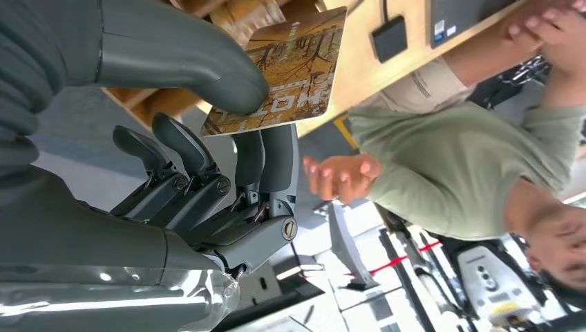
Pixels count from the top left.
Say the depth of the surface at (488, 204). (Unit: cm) Around 67.8 centimetres.
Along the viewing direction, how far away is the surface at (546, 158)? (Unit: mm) The depth is 671 millimetres.
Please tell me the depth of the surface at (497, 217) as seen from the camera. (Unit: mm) The surface at (497, 217) sits about 678 millimetres away.
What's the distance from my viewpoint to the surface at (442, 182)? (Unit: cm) I'd estimate 70.8 centimetres.
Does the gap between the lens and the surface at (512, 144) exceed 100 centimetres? no
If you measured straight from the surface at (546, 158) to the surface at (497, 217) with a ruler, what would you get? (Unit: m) ~0.173 metres
